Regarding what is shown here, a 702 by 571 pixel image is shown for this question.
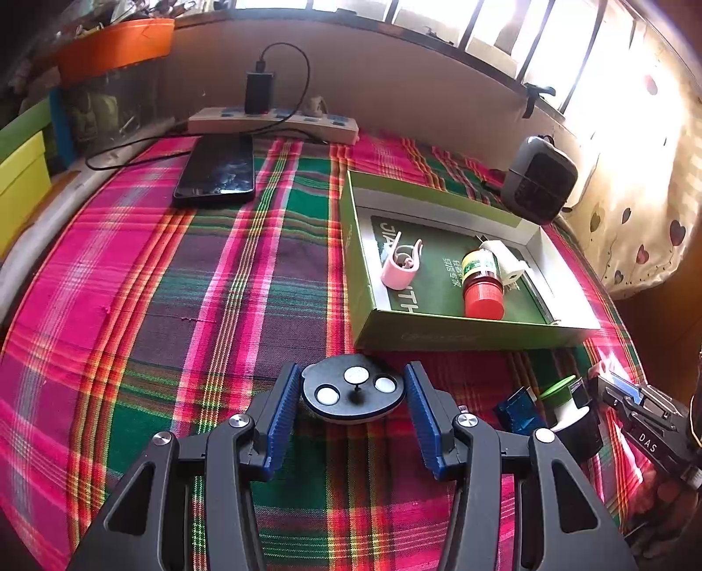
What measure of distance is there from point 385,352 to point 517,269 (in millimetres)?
153

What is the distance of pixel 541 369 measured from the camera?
0.175 m

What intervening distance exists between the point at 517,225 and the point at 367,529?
1.033ft

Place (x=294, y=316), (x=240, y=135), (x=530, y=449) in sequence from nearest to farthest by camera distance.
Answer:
1. (x=530, y=449)
2. (x=294, y=316)
3. (x=240, y=135)

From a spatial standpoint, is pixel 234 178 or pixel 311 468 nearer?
pixel 311 468

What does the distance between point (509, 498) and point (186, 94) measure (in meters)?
0.676

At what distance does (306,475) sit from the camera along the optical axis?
103mm

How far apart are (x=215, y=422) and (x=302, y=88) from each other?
49.7 cm

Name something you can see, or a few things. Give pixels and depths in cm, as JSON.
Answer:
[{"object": "phone", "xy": [216, 171], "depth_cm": 21.7}, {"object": "green box", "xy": [438, 337], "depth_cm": 14.4}, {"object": "red-capped bottle", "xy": [481, 281], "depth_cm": 16.7}, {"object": "black round disc", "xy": [352, 393], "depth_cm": 10.9}]

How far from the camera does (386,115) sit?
412mm

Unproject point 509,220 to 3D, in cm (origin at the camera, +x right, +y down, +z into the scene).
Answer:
(17.8, -8.7, 25.6)

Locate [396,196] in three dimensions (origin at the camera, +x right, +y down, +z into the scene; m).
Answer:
(0.042, -0.092, 0.232)

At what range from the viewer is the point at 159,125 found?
0.313 m

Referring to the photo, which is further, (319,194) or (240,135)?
(240,135)

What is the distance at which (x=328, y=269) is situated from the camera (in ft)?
0.600

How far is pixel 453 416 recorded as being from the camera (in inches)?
3.19

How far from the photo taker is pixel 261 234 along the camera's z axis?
188 mm

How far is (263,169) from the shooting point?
0.832 feet
